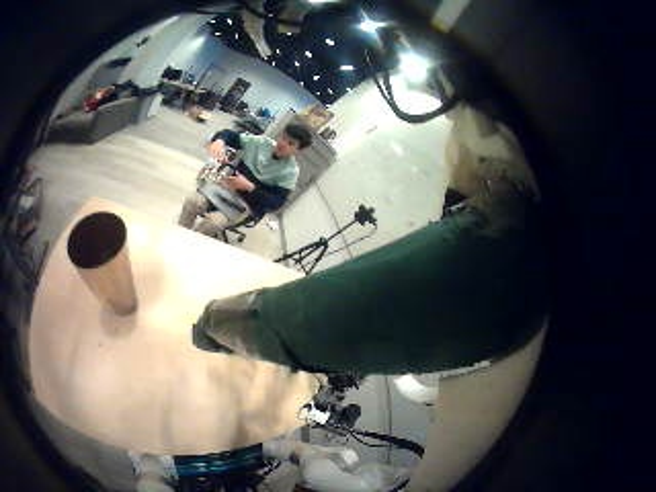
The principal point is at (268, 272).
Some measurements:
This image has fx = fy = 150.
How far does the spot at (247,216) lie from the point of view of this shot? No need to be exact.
1164 millimetres

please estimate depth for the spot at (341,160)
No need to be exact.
1661 millimetres

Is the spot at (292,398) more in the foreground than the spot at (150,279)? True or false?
false

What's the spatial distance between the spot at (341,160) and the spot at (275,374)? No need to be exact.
2412 millimetres

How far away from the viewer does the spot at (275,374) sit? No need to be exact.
518 millimetres

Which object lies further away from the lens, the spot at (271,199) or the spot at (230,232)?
the spot at (230,232)

